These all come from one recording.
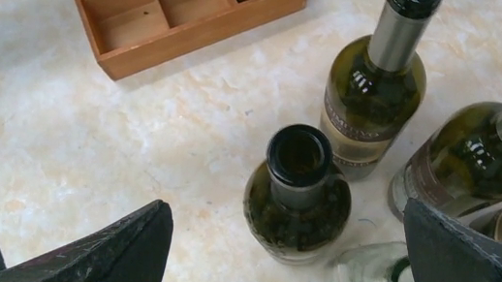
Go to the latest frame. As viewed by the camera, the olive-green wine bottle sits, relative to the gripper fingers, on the right.
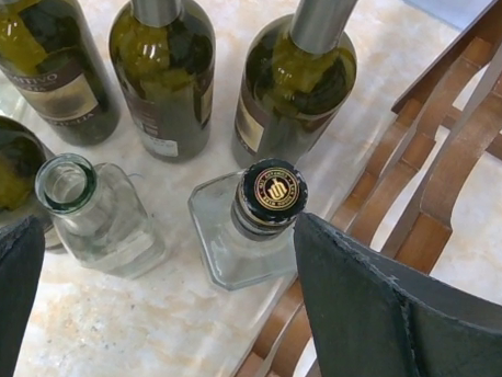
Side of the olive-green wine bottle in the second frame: left.
